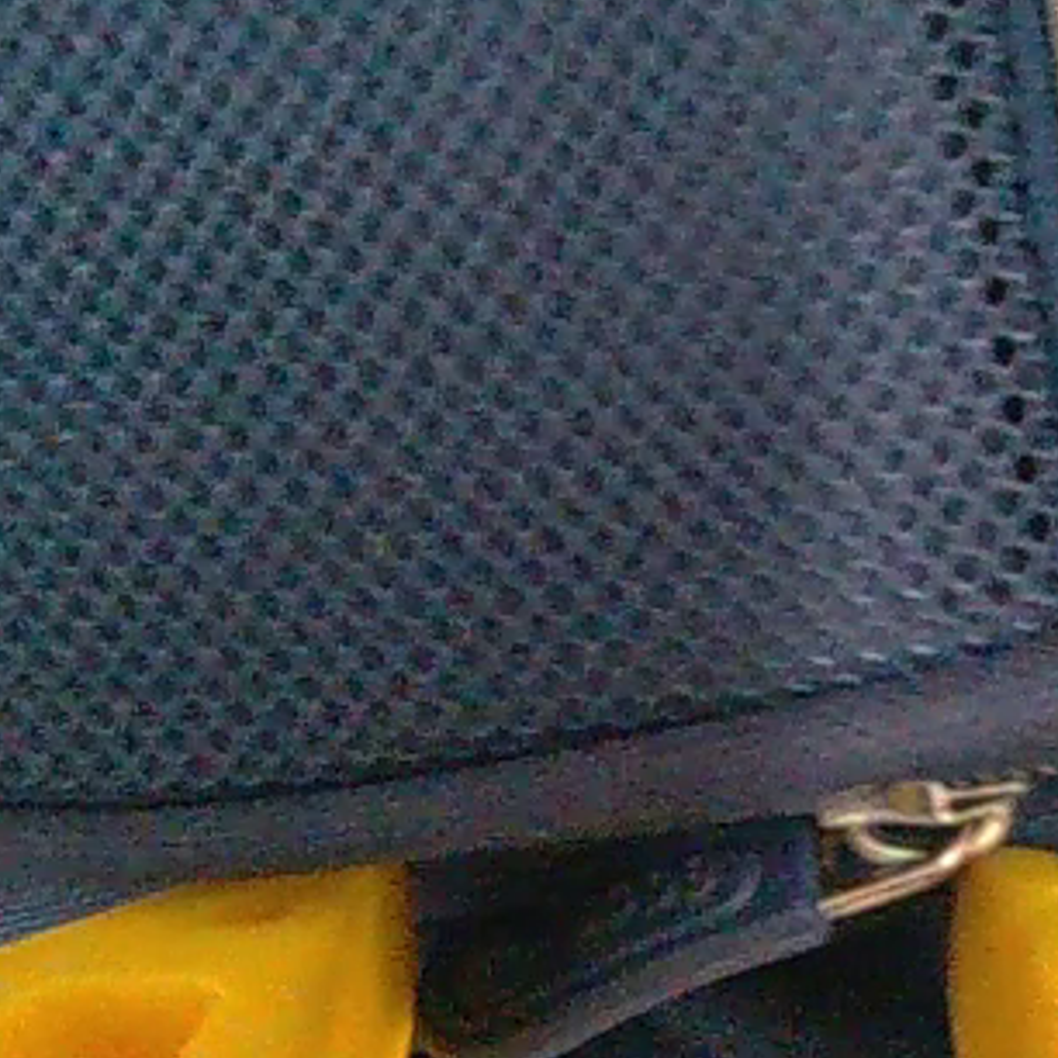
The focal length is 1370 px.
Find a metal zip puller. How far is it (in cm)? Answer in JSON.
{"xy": [897, 838], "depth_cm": 8.3}
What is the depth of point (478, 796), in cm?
7.6
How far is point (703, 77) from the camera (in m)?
0.070
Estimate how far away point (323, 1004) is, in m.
0.070
